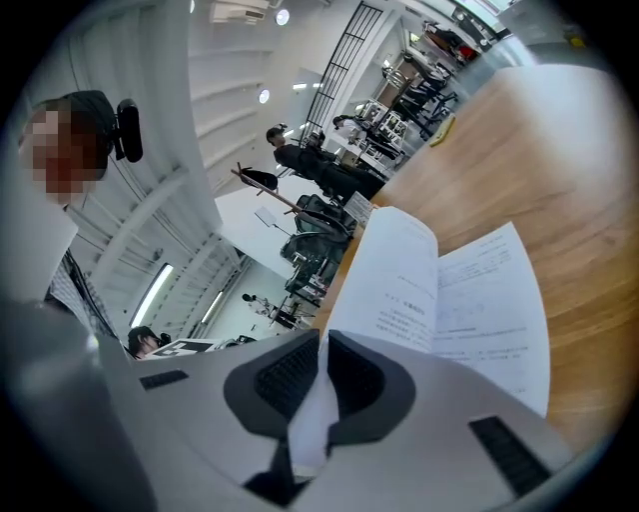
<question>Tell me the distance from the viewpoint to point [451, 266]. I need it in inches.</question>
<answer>6.4</answer>
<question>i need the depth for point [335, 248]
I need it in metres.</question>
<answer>0.997</answer>
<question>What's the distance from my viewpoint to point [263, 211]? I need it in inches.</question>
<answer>109.3</answer>
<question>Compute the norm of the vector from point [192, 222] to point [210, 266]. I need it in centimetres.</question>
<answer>183.1</answer>
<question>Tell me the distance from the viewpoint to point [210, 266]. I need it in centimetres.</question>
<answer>358.2</answer>
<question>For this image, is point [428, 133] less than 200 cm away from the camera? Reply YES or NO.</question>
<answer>YES</answer>
